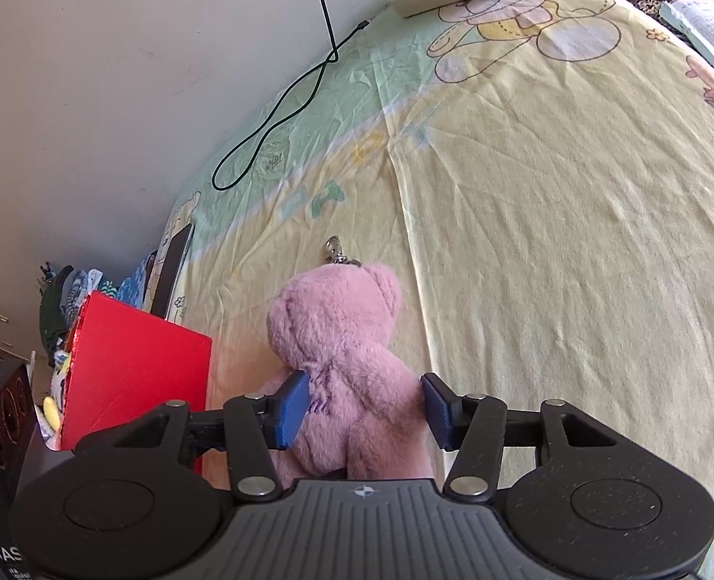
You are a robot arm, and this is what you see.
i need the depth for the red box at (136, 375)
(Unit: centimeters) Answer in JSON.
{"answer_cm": 25.1}
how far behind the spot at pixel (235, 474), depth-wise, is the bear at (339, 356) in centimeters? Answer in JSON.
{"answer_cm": 7.9}
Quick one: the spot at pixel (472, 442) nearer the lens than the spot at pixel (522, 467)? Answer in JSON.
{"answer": true}
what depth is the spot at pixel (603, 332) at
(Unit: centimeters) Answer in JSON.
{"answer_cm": 11.9}
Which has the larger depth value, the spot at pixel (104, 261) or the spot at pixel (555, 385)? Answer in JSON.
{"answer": "spot at pixel (104, 261)"}
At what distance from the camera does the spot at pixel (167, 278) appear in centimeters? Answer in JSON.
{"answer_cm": 47.7}
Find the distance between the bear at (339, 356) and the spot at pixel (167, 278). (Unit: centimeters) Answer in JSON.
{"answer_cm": 43.6}
